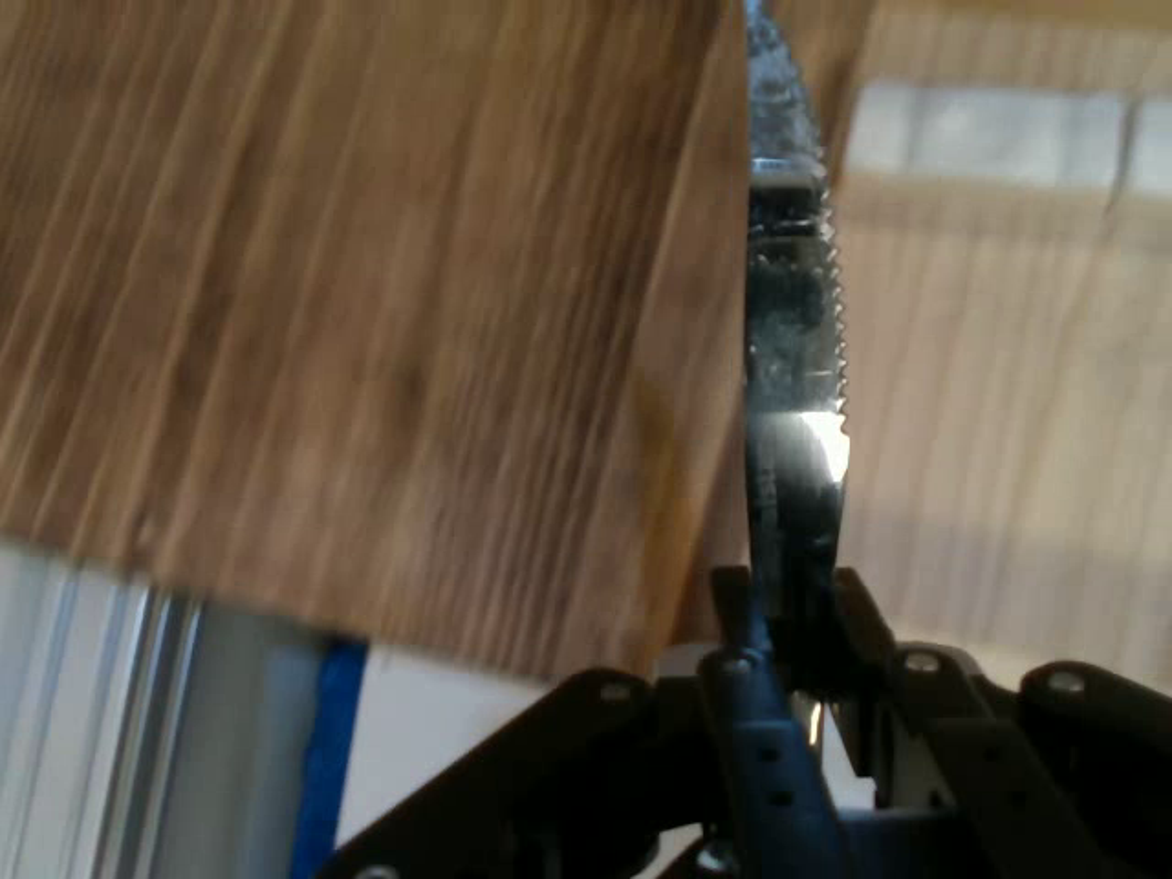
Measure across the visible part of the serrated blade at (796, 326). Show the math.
Physical span ≈ 1.4 cm
Edges: (746, 326), (841, 326)
Span in the image = 841 - 746 = 95 px
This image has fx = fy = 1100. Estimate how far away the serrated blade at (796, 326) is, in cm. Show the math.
Distance = focal length · physical span / span in the image = 1100 · 1.4 / 95 = 16.2 cm
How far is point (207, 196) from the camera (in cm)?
42.4
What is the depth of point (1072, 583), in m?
0.437
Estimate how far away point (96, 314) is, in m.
0.424
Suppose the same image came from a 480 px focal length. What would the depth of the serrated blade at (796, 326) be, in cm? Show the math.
Distance = focal length · physical span / span in the image = 480 · 1.4 / 95 = 7.1 cm
